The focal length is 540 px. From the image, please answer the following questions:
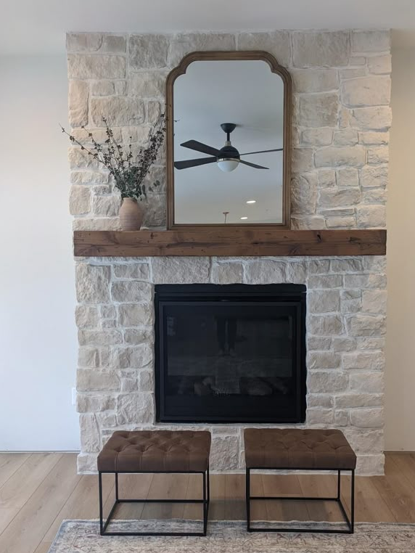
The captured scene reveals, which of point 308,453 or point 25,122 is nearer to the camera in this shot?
point 308,453

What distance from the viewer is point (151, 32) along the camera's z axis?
10.3ft

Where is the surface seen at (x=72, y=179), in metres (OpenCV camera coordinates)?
(-0.79, -0.57, 3.20)

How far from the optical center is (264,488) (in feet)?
9.94

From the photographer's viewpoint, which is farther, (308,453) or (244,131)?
(244,131)

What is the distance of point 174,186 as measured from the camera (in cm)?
315

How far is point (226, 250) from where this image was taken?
302 centimetres

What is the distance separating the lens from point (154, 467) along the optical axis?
2.53 metres

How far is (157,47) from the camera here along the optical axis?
3.14 metres

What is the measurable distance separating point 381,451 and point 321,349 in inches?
28.2

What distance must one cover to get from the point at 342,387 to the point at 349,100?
5.50ft

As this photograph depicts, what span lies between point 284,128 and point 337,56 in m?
0.50

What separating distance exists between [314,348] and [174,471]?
114 cm

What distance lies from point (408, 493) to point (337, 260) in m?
1.36

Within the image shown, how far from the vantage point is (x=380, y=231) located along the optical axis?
299cm

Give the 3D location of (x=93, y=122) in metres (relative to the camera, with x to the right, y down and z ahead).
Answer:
(-0.66, -0.90, 3.19)

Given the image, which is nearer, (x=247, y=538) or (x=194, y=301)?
(x=247, y=538)

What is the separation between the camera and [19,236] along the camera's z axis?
140 inches

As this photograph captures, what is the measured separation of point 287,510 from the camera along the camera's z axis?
109 inches

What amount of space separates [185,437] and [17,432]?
4.70 ft

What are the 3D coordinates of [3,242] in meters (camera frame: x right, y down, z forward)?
(-1.32, -0.22, 3.56)
